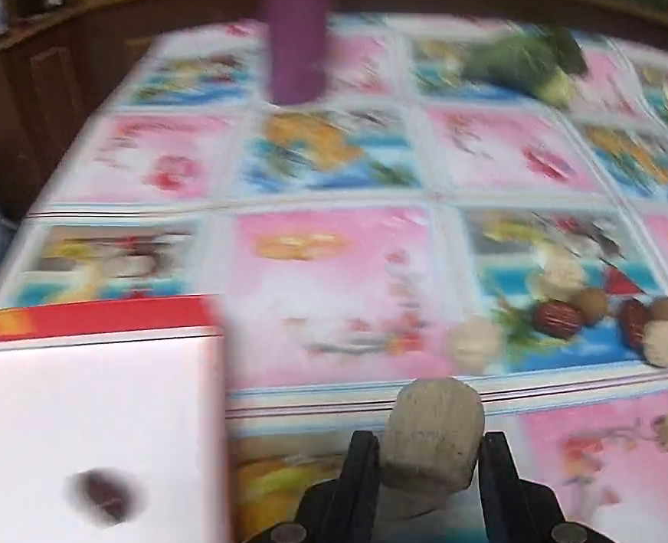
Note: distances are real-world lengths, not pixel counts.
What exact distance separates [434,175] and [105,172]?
0.255 metres

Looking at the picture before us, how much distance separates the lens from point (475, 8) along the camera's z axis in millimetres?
1090

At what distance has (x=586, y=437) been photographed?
186mm

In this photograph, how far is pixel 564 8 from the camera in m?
1.048

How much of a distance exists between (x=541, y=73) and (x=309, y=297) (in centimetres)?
33.4

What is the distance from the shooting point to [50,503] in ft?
0.538

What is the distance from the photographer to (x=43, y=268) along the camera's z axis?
0.268 meters

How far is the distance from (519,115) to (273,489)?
1.247 ft

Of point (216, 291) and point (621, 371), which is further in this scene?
point (216, 291)

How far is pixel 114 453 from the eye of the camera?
0.184 meters

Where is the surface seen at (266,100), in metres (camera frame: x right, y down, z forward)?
(-0.068, -0.159, 0.420)

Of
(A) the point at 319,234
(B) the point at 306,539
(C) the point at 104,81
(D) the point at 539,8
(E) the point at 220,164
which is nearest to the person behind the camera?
(B) the point at 306,539

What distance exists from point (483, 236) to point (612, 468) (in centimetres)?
15.9

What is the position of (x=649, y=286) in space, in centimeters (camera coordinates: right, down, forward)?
(19.7, 0.5, 25.0)

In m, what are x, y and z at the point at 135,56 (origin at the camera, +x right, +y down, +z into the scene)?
(-0.596, -0.620, 1.180)

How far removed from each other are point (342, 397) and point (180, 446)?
0.254 feet

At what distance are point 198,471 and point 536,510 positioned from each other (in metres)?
0.150

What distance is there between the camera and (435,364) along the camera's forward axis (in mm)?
220

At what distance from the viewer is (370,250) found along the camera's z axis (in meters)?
0.275

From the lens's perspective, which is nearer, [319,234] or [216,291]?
[216,291]

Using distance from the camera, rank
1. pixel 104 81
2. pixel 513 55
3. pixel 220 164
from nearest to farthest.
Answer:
pixel 220 164 < pixel 513 55 < pixel 104 81

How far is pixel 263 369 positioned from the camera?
22.2 cm

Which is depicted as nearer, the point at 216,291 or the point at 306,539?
the point at 306,539
